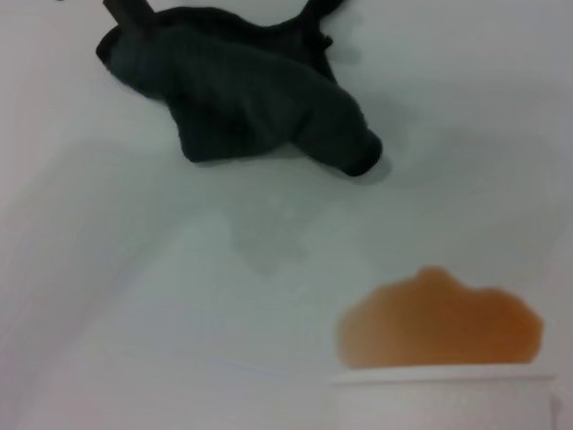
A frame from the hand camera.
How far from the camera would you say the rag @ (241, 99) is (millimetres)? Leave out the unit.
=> 265
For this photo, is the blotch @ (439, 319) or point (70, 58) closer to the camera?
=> blotch @ (439, 319)
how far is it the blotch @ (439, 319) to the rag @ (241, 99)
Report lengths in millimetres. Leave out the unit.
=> 127
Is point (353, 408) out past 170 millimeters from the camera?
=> Yes
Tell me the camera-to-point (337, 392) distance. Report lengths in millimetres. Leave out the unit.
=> 227
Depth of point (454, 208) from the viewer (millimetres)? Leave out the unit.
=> 251
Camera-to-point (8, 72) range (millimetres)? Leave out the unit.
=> 329
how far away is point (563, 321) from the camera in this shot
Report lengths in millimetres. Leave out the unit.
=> 224
